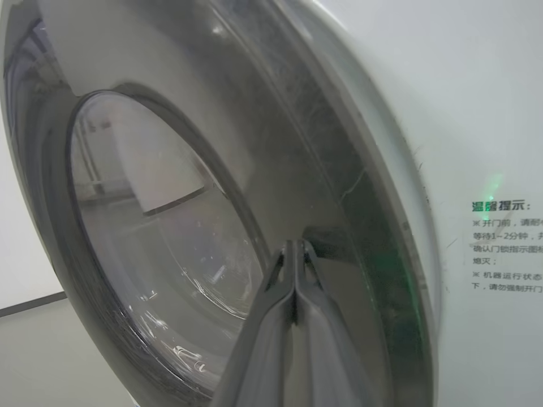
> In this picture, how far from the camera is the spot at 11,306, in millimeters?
1165
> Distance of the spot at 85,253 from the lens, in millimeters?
332
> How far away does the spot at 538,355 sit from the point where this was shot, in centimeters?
11.5
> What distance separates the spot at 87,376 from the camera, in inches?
30.5
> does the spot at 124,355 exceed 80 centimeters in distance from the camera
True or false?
False
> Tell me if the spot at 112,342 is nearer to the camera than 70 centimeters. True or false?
True
